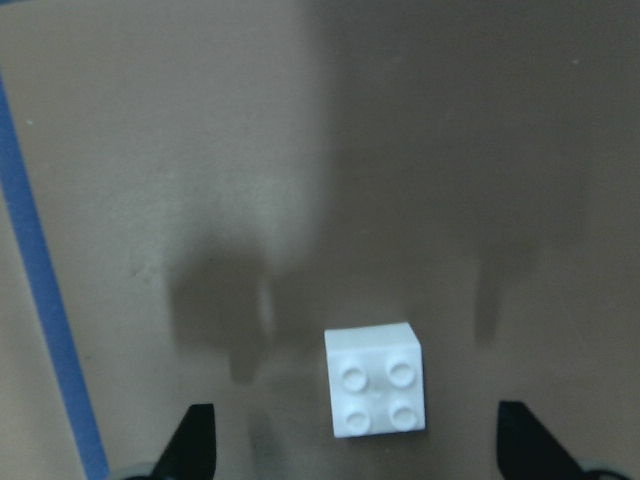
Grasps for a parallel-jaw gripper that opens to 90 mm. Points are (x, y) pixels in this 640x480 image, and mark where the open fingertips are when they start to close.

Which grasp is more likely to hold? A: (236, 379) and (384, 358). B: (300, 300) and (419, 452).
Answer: B

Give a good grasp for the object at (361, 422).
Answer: [[298, 380], [446, 364]]

